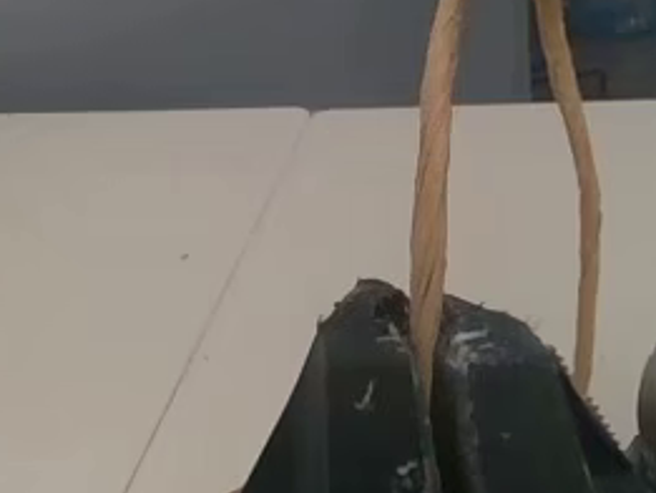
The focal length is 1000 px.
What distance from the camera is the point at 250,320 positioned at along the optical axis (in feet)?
1.562

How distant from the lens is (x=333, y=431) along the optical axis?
0.069m

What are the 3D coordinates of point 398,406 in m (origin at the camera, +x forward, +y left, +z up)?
(0.072, -0.005, -0.011)

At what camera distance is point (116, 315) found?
49.2 cm

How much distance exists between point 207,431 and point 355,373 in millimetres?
350

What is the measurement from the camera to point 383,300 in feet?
0.284

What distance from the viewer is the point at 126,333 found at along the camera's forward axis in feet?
1.572

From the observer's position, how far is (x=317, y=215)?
54.9 cm

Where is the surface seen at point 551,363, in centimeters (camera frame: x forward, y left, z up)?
(7.6, -1.7, -0.9)

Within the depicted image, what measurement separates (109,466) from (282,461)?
35.3cm

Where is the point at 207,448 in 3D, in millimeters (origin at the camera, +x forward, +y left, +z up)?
(406, 49, -83)

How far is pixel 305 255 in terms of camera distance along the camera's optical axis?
1.694 feet

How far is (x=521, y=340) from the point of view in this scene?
0.259ft

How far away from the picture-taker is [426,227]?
96 mm
